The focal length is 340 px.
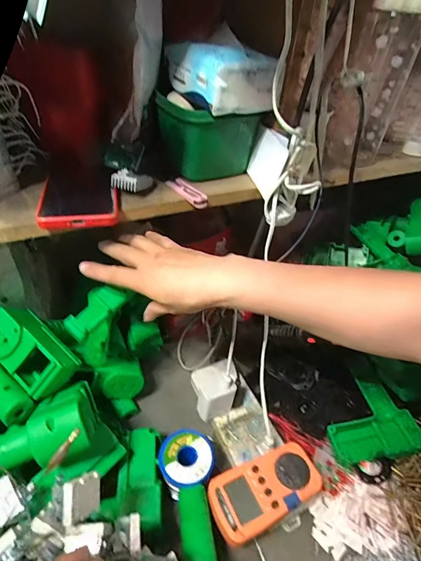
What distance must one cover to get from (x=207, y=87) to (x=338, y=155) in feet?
0.81

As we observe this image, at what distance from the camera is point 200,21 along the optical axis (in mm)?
449

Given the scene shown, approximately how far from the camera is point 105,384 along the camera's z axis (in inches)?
19.00

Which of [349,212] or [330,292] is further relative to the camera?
[349,212]

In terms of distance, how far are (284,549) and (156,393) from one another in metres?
0.27

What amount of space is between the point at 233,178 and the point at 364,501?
452 mm

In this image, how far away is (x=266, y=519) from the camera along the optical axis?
37.3 centimetres

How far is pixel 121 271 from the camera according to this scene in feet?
1.16

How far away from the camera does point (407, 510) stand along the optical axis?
438 millimetres

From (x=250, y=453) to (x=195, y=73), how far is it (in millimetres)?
467

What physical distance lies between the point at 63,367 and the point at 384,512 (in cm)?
43.9

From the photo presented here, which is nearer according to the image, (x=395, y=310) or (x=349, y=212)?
(x=395, y=310)

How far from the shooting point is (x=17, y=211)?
14.11 inches

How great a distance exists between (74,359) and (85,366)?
0.04 m

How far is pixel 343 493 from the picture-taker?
0.45 metres

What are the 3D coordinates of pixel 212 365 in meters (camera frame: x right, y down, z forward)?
(0.004, 0.140, 0.569)

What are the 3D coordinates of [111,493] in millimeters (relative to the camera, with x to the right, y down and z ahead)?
(-120, 259, 420)

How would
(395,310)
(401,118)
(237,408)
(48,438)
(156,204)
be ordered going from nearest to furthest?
(395,310) < (48,438) < (156,204) < (237,408) < (401,118)

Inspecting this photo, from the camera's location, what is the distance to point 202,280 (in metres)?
0.32

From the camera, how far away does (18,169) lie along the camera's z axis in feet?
1.33

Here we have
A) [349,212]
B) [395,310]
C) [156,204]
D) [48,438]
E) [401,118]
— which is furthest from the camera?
[349,212]

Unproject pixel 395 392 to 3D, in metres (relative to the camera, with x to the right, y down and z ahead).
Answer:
(0.266, 0.162, 0.495)

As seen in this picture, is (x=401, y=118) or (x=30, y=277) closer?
(x=30, y=277)
